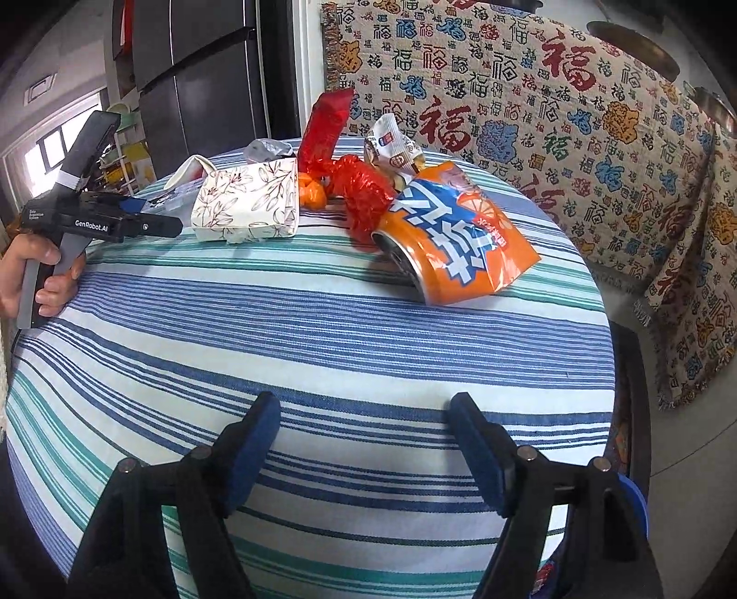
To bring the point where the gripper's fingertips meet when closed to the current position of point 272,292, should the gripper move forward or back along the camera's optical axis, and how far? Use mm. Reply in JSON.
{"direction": "forward", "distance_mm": 40}

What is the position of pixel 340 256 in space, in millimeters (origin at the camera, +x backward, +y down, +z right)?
(-192, -42, -17)

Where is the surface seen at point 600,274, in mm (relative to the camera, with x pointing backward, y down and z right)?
(-538, -110, 612)

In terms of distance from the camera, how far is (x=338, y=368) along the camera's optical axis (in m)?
0.132

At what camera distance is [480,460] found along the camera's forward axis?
0.076m

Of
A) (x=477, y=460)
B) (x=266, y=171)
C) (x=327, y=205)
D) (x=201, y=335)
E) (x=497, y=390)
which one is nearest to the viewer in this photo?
(x=477, y=460)

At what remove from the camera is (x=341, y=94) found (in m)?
0.180

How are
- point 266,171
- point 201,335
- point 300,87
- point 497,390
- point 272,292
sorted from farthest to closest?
point 300,87 > point 266,171 > point 272,292 > point 201,335 > point 497,390

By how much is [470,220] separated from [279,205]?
0.130 m

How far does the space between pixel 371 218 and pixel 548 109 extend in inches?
20.83

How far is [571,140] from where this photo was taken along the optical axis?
37.8 centimetres

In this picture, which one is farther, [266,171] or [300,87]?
[300,87]

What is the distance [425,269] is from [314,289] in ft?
0.237

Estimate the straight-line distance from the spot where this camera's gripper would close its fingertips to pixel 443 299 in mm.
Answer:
59

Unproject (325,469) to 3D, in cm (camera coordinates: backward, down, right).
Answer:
(-10.1, 6.1, -1.6)

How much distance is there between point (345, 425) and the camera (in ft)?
0.372

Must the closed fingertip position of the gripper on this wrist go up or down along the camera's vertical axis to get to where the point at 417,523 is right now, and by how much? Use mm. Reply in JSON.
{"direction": "down", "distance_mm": 42}

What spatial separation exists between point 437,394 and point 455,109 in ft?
1.971

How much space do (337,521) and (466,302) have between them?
0.137 metres

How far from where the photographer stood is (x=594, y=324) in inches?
5.99

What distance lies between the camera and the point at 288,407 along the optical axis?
11.8 cm

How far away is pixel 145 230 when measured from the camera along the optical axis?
172 mm

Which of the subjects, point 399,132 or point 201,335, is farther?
point 399,132

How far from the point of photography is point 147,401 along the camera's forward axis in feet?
0.372

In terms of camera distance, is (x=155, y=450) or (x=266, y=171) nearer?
(x=155, y=450)

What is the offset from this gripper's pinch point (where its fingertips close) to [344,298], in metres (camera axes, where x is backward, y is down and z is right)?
(-0.036, -0.047, -0.013)

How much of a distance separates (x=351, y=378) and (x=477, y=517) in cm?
8.4
